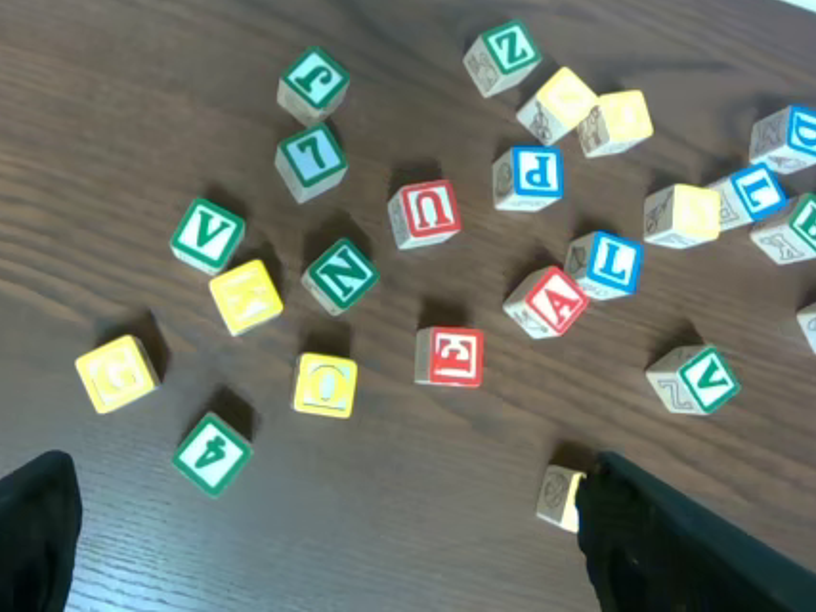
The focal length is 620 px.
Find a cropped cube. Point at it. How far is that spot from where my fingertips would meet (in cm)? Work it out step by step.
Where the fingertips would meet: pixel (317, 488), depth ≈ 9.5 cm
Cropped cube: pixel (558, 106), depth ≈ 36.8 cm
Ahead = object depth − fingertip depth = 36.8 − 9.5 = 27.3 cm
Right of the fingertips ≈ 14.1 cm
Down from the fingertips ≈ -13.0 cm
Straight-line distance = √(ahead² + right² + down²) = √(27.3² + 14.1² + (-13.0)²) = 33.4 cm
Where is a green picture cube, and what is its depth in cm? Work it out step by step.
Location: (343, 276)
Edge pixels: (317, 300), (363, 254)
Span in pixels = √((363 − 317)² + (300 − 254)²) = 65 px
Real span ≈ 3.5 cm
Depth = focal length × real span / span in pixels = 620 × 3.5 / 65 = 33.4 cm
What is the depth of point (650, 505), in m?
0.076
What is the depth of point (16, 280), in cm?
33.8
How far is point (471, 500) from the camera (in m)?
0.351
